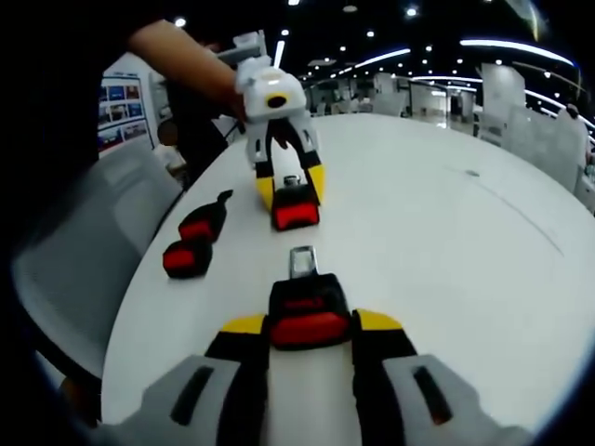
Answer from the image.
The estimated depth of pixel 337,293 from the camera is 11.6cm.
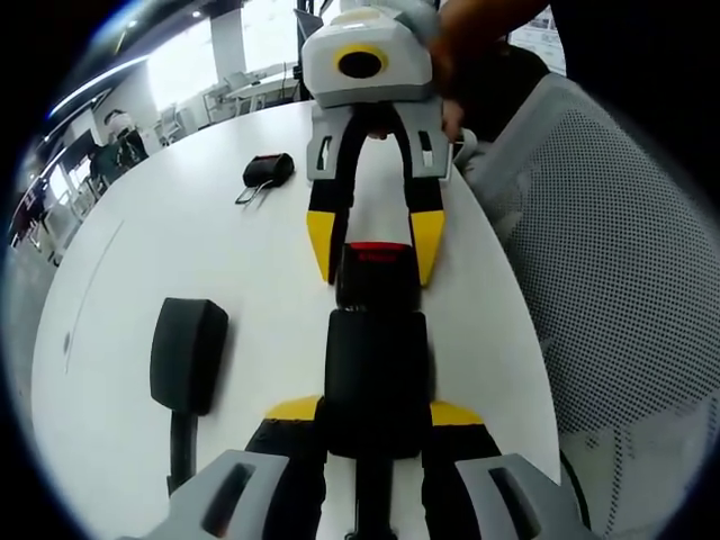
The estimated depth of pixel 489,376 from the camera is 12.8cm.
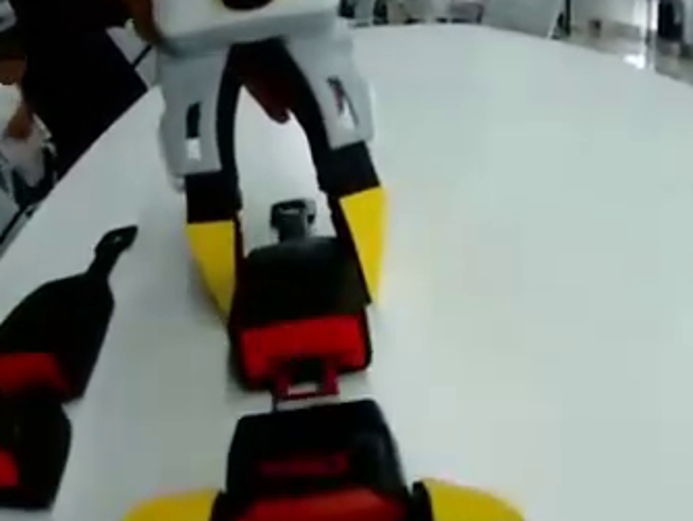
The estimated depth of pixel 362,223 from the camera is 19.0cm.
